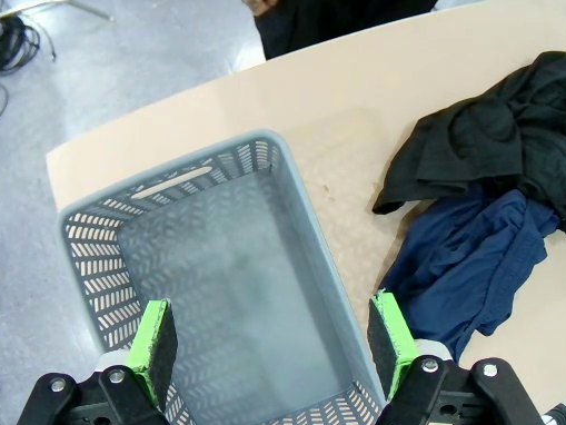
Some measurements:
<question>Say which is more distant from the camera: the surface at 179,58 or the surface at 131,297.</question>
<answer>The surface at 179,58.</answer>
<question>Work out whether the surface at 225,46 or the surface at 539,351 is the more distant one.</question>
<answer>The surface at 225,46.</answer>
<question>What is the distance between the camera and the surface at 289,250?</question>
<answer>Approx. 449 millimetres.</answer>
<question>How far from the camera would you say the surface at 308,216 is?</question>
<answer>Approx. 329 millimetres.</answer>
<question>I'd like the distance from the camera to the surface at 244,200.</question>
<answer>Approx. 451 millimetres.</answer>
